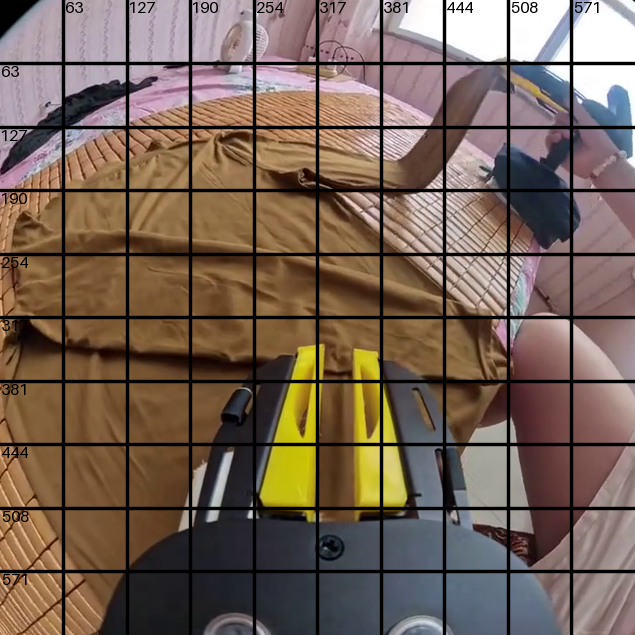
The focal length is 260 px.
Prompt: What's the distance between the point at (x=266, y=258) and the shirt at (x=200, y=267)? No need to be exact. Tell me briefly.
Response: Estimated: 0.07 metres.

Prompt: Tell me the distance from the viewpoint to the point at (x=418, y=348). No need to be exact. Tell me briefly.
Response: 0.27 metres from the camera.

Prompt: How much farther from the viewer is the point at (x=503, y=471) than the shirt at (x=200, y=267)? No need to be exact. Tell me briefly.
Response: Approximately 0.52 metres.

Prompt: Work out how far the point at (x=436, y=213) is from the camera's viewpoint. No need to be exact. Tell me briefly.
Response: Around 0.45 metres.

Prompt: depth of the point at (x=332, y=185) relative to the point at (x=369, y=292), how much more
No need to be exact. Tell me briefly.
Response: The gap is 0.10 metres.

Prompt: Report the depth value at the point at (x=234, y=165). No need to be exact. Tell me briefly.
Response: Depth: 0.40 metres.

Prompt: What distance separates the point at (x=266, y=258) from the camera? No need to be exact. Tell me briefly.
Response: It's 0.29 metres away.

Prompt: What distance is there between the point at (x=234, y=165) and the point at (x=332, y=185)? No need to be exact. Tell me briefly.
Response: Approximately 0.18 metres.

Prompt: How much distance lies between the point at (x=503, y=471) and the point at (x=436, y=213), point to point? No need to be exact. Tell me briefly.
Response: 1.09 metres

